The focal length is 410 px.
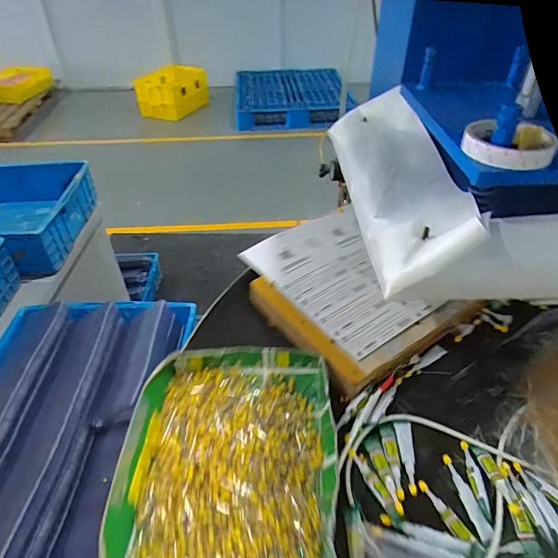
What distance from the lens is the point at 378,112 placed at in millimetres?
657

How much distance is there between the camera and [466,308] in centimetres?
56.3

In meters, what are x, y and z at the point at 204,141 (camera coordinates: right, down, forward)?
(-0.365, -0.673, 2.023)

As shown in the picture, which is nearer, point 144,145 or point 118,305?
point 118,305

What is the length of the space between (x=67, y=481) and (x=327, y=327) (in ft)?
1.413

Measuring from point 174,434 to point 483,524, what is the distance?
31.7cm

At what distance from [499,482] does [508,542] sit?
0.167 ft

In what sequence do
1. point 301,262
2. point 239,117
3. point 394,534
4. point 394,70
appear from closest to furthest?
point 394,534 → point 301,262 → point 394,70 → point 239,117

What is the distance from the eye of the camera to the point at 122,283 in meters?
1.403

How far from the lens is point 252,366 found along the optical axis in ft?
1.727

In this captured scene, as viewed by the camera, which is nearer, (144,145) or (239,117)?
(144,145)

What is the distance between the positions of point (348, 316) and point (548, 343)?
0.282 meters

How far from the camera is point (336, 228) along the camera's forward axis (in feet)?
2.243

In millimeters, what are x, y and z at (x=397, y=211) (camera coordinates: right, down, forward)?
(136, -77, 477)

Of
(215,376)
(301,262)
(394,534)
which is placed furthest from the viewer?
(301,262)

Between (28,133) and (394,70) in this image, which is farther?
(28,133)

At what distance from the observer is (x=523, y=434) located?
0.464m

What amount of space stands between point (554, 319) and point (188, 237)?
1490mm

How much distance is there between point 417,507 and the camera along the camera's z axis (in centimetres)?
40.4

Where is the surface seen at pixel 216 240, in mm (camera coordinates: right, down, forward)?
(-273, -169, 1814)

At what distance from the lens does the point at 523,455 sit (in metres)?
0.445

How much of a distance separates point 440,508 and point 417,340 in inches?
7.43

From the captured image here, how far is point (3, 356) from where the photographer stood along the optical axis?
2.281 feet
